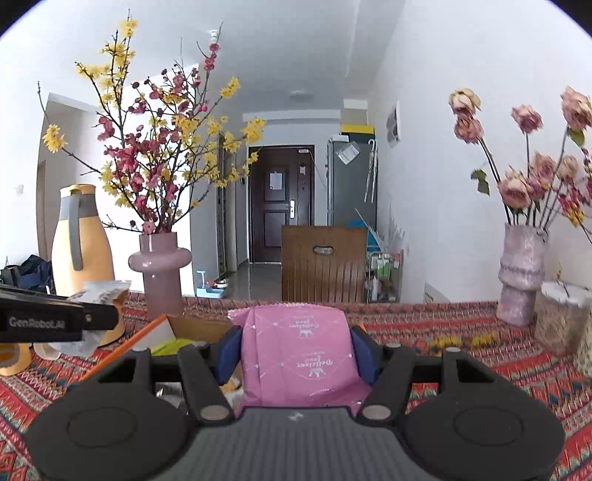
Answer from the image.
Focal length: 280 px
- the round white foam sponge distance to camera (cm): Not in the image
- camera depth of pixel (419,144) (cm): 151.9
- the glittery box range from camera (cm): Not in frame
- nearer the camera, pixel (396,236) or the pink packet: pink packet
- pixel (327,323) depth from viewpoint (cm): 12.0
